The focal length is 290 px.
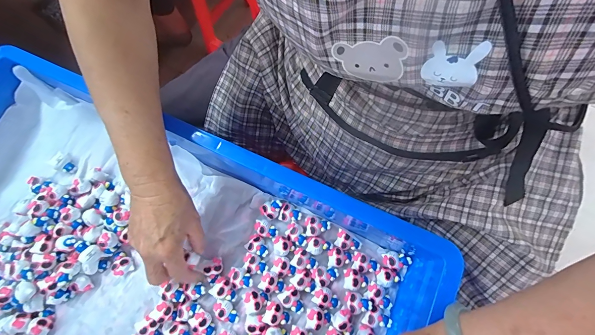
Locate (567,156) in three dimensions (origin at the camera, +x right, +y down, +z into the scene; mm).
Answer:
(290, -12, 315)

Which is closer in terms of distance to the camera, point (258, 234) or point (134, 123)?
point (134, 123)

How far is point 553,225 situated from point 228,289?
0.39 m

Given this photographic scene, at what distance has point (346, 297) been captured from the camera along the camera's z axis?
382mm

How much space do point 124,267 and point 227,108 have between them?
26.9cm

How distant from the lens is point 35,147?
455 mm

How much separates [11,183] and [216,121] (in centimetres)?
32.1

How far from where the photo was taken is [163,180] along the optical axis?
0.32 m

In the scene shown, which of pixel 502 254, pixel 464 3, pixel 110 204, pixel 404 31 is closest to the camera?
pixel 464 3

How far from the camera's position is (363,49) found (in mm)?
195

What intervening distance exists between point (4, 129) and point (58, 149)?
0.245 feet

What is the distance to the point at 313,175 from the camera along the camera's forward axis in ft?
1.61

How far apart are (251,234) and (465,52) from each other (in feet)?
1.12

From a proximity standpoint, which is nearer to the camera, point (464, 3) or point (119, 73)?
point (464, 3)

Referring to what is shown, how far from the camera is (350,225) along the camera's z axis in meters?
0.40

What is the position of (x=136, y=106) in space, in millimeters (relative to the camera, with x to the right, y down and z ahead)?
(-166, -63, 304)

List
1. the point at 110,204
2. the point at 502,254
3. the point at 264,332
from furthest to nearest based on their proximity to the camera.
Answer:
1. the point at 110,204
2. the point at 264,332
3. the point at 502,254

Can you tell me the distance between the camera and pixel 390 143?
0.32 meters

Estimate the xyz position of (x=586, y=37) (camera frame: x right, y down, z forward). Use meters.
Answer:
(0.134, -0.060, 0.136)

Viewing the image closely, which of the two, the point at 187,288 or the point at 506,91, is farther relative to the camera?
the point at 187,288

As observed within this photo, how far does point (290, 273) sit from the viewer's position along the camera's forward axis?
0.40 metres

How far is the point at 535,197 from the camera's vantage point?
0.32 meters

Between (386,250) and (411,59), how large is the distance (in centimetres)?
28.3
